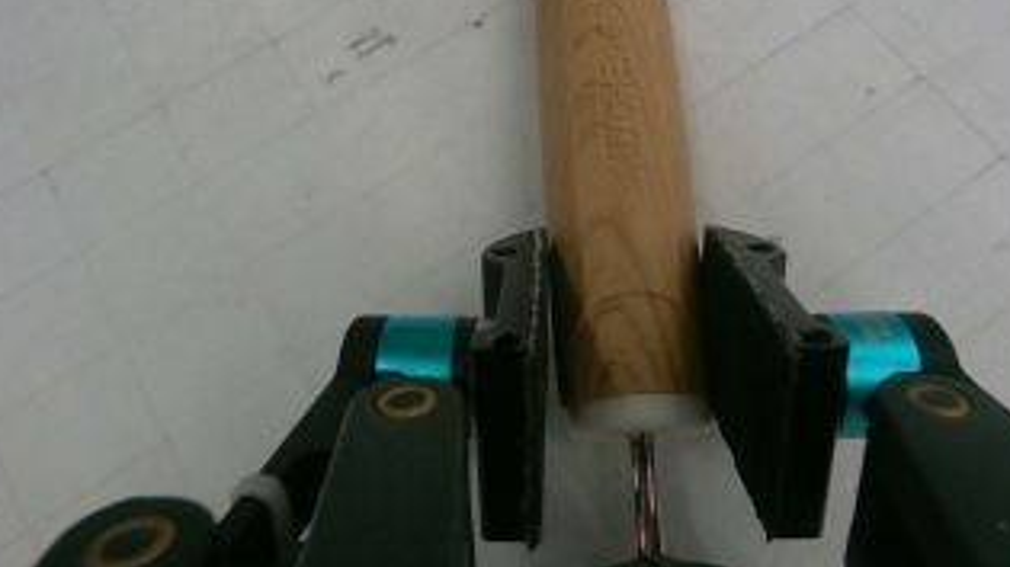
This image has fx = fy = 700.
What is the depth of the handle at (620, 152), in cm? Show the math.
Physical span ≈ 2.0 cm
Edge pixels: (542, 159), (685, 148)
Apparent span = √((685 - 542)² + (159 - 148)²) = 143 px
Depth = focal length · physical span / apparent span = 700 · 2.0 / 143 = 9.8 cm
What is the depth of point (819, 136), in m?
0.121
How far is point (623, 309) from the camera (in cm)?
8.6
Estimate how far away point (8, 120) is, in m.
0.131
